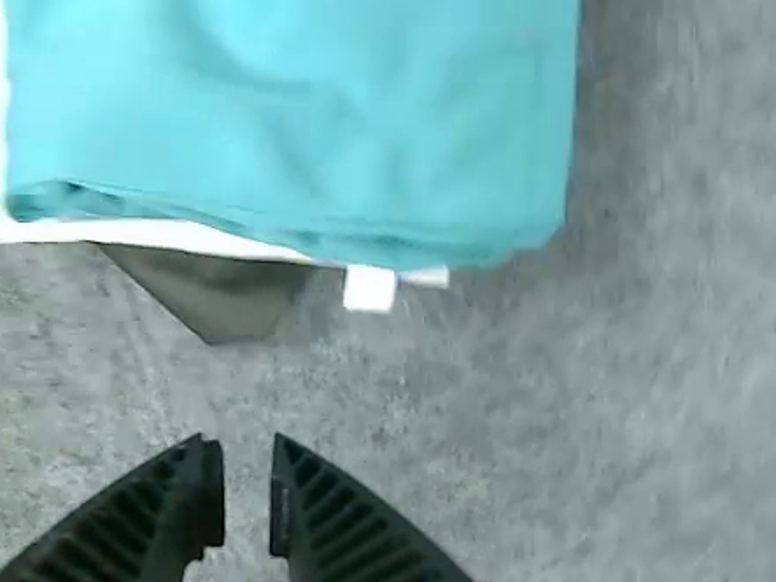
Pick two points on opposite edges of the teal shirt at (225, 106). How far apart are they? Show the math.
Actual size ≈ 15.2 cm
Edge pixels: (11, 106), (573, 106)
Size in the image = 573 - 11 = 562 px
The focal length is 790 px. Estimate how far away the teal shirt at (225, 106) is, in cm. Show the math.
Depth = focal length × actual size / size in the image = 790 × 15.2 / 562 = 21.4 cm
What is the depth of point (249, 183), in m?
0.206
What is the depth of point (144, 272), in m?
0.261
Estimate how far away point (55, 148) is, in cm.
20.1
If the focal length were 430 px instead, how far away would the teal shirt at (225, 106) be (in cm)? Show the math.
Depth = focal length × actual size / size in the image = 430 × 15.2 / 562 = 11.6 cm
